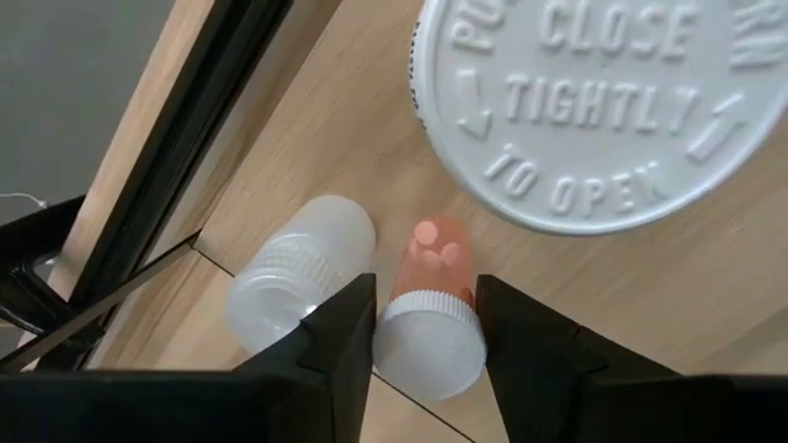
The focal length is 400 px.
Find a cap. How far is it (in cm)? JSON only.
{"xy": [427, 342], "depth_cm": 8.6}
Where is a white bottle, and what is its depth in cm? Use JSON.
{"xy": [326, 228], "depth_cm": 16.0}
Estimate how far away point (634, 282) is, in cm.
19.0
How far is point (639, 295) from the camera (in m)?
0.192
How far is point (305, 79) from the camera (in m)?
0.177
